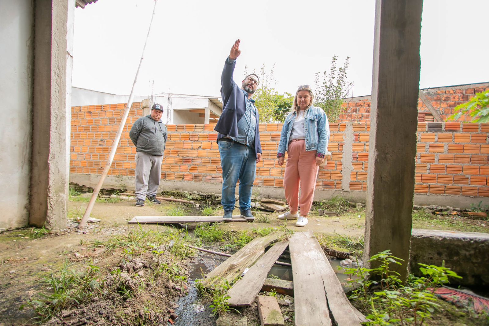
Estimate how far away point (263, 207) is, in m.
4.199
